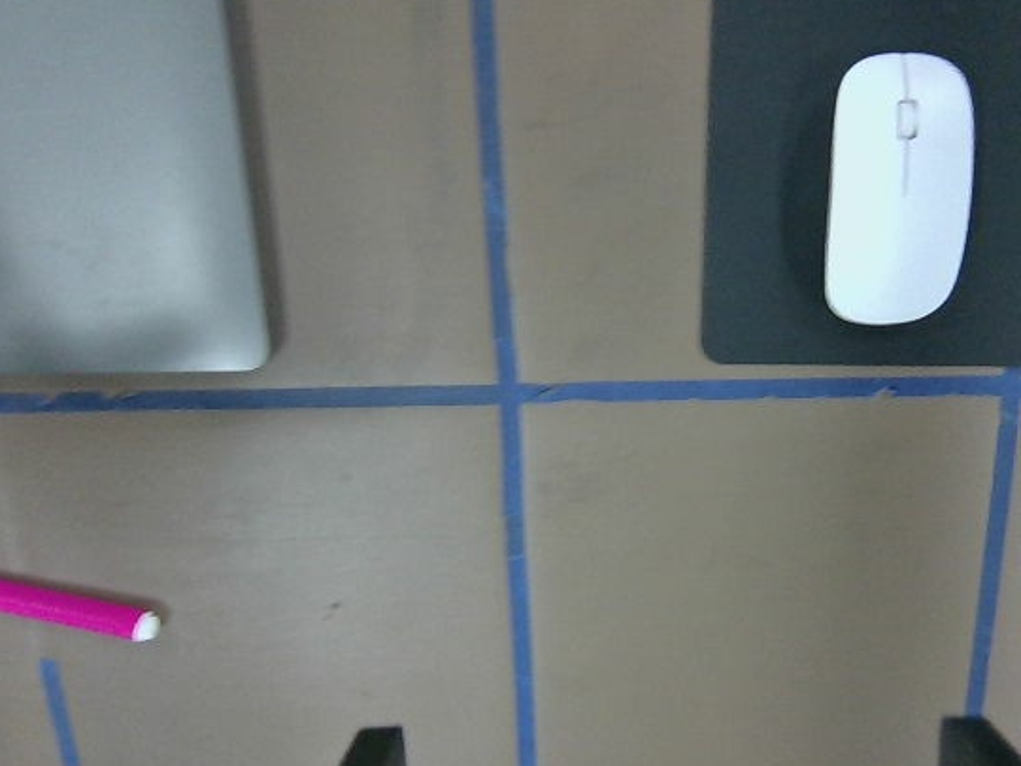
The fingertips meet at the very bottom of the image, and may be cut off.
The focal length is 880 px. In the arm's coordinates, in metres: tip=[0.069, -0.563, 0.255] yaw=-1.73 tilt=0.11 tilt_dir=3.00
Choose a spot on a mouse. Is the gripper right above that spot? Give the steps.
Mouse: at (903, 161)
Spot straight below the gripper: (626, 423)
Error right in the picture ≈ 0.114 m
Error up in the picture ≈ 0.116 m
Picture right, in the arm's axes = (cos(yaw), sin(yaw)) = (cos(-1.73), sin(-1.73)) = (-0.159, -0.987)
Picture up, in the arm's axes = (-sin(yaw), cos(yaw)) = (0.987, -0.159)
Move = error right * picture right + error up * picture up = 0.114 * (-0.159, -0.987) + 0.116 * (0.987, -0.159) = (0.096, -0.131) m
Target = tip + move = (0.069, -0.563) + (0.096, -0.131) = (0.165, -0.694) m
Length of the move = sqrt(0.096^2 + (-0.131)^2) = 0.162 m
Lined up (within 0.02 m)? 0.162 >= 0.02, so no
